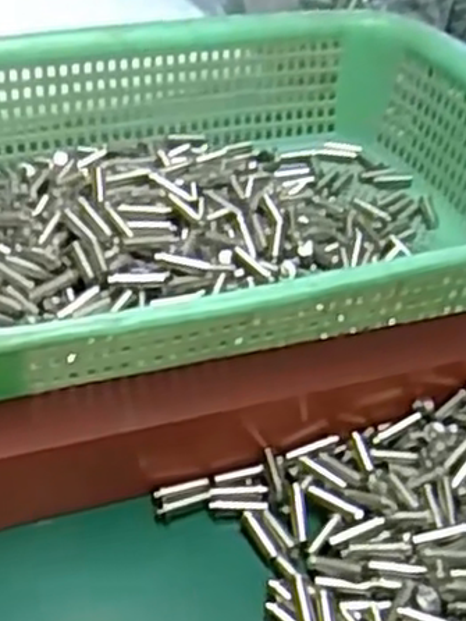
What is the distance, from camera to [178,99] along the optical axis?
49.7 centimetres

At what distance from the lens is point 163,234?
0.378 m

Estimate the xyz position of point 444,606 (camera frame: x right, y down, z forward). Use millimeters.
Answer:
(67, 94, 291)

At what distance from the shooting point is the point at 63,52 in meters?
0.462

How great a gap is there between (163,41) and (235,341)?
0.202m

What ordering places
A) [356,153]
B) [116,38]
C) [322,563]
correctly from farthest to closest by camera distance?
1. [356,153]
2. [116,38]
3. [322,563]

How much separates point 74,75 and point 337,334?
0.673 feet

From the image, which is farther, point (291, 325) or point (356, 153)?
point (356, 153)

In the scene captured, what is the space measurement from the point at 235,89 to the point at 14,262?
0.187 m

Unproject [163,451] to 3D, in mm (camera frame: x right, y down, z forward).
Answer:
(-26, 53, 343)

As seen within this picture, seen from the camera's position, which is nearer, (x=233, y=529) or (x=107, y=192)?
(x=233, y=529)

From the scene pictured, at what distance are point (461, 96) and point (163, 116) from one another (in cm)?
15.5

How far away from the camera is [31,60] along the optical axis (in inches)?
17.99

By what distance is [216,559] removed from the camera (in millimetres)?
335

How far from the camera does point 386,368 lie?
34.7 centimetres

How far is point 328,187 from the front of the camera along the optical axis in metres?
0.490

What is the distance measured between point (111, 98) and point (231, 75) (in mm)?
65

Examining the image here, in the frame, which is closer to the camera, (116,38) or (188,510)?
(188,510)

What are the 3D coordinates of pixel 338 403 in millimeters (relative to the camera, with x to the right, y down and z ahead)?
(42, 36, 362)

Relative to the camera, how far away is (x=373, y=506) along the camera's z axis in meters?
0.327

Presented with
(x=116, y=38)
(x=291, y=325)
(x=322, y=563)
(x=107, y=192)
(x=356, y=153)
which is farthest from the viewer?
(x=356, y=153)

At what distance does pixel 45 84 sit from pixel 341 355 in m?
0.216

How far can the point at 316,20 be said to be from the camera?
0.501m
